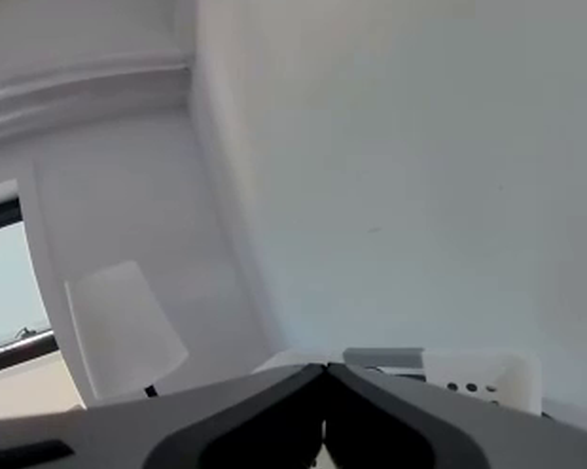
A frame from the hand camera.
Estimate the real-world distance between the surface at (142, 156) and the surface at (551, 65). 178 cm
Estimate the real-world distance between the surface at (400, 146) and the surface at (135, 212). 151 cm
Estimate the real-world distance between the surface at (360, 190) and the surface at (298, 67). 30 cm
